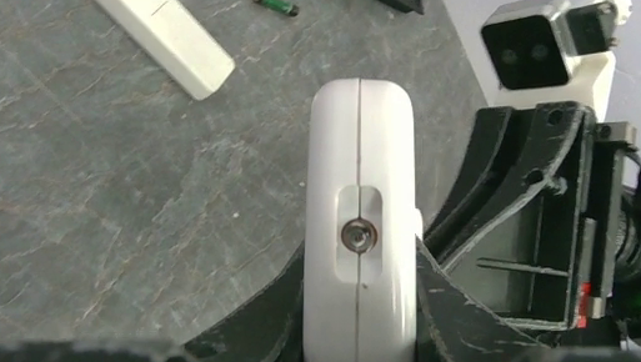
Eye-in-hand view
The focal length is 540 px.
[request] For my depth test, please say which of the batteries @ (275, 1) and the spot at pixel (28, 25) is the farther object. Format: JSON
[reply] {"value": "batteries @ (275, 1)"}
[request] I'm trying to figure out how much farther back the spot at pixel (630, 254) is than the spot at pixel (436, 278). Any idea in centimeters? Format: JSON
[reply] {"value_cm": 16.2}
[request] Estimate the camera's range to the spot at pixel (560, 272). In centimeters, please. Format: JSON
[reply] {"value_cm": 22.0}
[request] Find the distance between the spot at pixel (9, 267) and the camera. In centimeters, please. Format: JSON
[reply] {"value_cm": 28.0}
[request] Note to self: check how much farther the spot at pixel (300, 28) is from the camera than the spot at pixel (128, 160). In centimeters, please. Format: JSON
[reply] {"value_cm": 14.7}
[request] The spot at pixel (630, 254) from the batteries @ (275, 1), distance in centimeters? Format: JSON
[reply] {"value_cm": 33.4}
